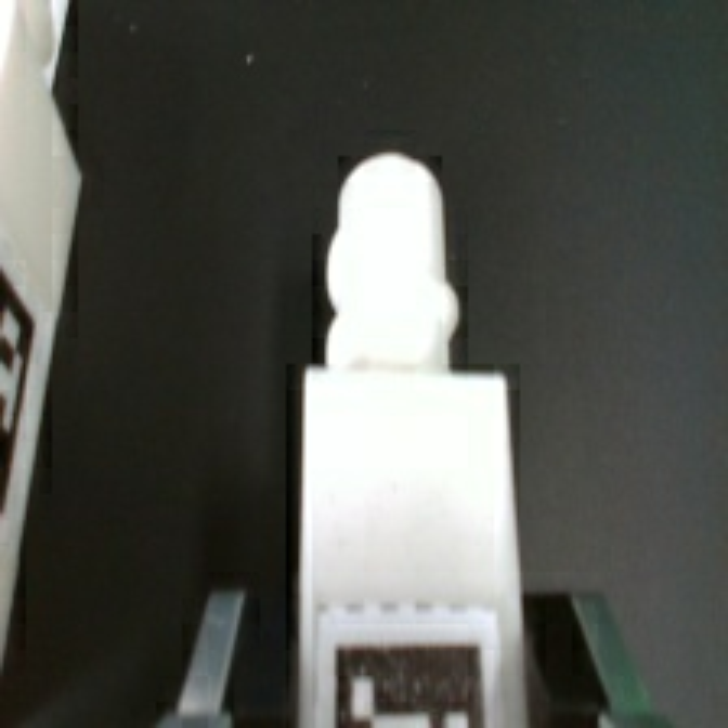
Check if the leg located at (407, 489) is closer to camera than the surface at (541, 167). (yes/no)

yes

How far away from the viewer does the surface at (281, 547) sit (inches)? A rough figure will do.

4

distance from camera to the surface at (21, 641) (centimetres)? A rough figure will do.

9

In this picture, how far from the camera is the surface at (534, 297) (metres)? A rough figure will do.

0.12

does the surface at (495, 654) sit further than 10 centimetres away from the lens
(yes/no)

no

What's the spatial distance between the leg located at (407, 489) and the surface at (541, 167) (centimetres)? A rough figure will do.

8

